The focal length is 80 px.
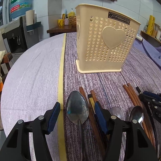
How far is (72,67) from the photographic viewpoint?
20.3 centimetres

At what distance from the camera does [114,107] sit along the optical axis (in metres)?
0.116

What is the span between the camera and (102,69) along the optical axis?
19.2 cm

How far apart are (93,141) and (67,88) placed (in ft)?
0.369

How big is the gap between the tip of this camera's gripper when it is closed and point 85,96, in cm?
2.0

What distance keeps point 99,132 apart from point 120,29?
189mm

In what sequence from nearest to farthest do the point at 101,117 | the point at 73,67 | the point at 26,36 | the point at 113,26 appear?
the point at 101,117 < the point at 113,26 < the point at 73,67 < the point at 26,36

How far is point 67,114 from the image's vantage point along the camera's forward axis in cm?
11.0

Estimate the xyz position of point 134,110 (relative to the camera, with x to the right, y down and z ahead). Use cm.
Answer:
(9.8, 5.2, 10.4)

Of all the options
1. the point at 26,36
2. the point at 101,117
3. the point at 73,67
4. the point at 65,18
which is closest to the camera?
the point at 101,117

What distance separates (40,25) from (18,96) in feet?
2.785

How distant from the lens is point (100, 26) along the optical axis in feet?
0.347

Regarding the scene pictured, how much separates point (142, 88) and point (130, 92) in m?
0.062

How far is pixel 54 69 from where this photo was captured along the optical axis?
191 millimetres

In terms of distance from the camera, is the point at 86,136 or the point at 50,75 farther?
the point at 50,75

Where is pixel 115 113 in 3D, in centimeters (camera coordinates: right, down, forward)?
(5.9, 5.3, 10.9)

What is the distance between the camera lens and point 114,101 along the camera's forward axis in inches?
5.46

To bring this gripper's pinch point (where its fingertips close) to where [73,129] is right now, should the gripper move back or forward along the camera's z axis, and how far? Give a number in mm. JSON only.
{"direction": "back", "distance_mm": 28}

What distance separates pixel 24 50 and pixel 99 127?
90.7cm

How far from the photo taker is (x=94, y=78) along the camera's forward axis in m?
0.178

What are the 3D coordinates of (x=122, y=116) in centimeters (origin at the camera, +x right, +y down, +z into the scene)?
(7.5, 6.3, 10.9)

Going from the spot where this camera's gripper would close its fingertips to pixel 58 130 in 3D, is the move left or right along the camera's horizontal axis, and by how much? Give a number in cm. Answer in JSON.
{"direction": "left", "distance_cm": 2.9}

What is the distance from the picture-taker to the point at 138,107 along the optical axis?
0.106 meters

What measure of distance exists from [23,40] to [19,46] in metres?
0.119

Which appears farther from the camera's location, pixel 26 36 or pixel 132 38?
pixel 26 36

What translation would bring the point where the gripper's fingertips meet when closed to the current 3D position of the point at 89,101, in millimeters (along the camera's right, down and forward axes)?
(21, -1, 8)
